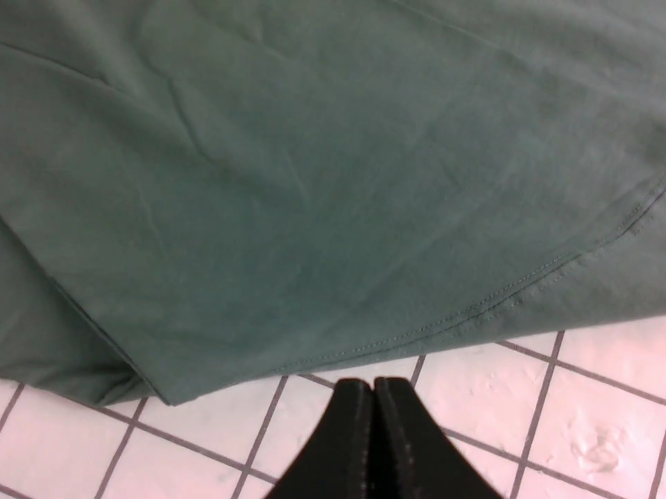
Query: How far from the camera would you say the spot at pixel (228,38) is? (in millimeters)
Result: 306 mm.
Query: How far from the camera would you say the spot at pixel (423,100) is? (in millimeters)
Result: 291 mm.
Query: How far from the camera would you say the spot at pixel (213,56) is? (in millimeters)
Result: 303 mm.
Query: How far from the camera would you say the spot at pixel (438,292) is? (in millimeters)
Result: 263 mm.
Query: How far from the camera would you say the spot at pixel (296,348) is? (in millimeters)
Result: 260 mm.
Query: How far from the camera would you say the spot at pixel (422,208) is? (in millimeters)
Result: 275 mm.
